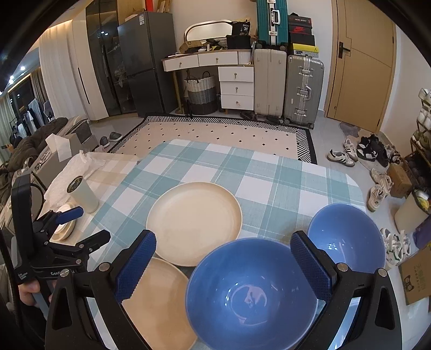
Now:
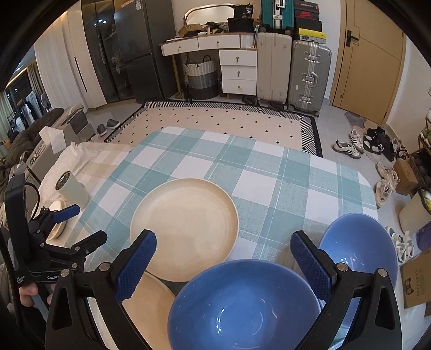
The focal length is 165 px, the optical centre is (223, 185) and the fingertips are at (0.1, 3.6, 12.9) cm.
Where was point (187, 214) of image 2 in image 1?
[196, 212]
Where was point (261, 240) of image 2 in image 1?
[262, 232]
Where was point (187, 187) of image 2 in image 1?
[196, 189]
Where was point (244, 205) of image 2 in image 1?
[246, 204]
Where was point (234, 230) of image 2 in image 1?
[238, 224]
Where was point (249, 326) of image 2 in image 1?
[256, 303]
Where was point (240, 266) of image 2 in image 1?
[243, 247]
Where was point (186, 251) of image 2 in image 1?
[196, 242]
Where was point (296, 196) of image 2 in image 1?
[290, 196]
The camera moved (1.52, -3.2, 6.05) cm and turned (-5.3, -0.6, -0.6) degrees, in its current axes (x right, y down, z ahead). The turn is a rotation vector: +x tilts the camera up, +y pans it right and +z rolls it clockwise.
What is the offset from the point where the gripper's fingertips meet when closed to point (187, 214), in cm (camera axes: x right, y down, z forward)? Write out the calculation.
Match in image 1: (196, 212)
Lens distortion: small
With the camera's turn undone = (196, 212) rotated by (5.3, 0.6, 0.6) degrees = (198, 196)
Parallax in y = 196 - 214 = -18 px
Pixels from centre = 196 - 185 = 11 px
Depth = (focal length × move down - pixels from centre × move ahead) / parallax = (165 × (-3.2) - 11 × 6.05) / (-18) = (-528 - 66.55) / (-18) = -594.55 / (-18) = 33.0 cm
Right of the camera ≈ -7.4 cm
Down from the camera ≈ 5.9 cm
Offset = (right, down, depth) - fingertips = (-7.4, 5.9, 33.0) - (0.1, 3.6, 12.9) = (-7.5, 2.3, 20.1) cm
Between the fingers? no
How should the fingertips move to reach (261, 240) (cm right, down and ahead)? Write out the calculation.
Match in image 1: (262, 232)
Lens distortion: small
With the camera's turn undone = (262, 232) rotated by (5.3, 0.6, 0.6) degrees = (263, 216)
Parallax in y = 216 - 240 = -24 px
Pixels from centre = 216 - 185 = 31 px
Depth = (focal length × move down - pixels from centre × move ahead) / parallax = (165 × (-3.2) - 31 × 6.05) / (-24) = (-528 - 187.55) / (-24) = -715.55 / (-24) = 29.8 cm
Right of the camera ≈ 7.5 cm
Down from the camera ≈ 10.6 cm
Offset = (right, down, depth) - fingertips = (7.5, 10.6, 29.8) - (0.1, 3.6, 12.9) = (7.4, 7.0, 16.9) cm
Between the fingers? no
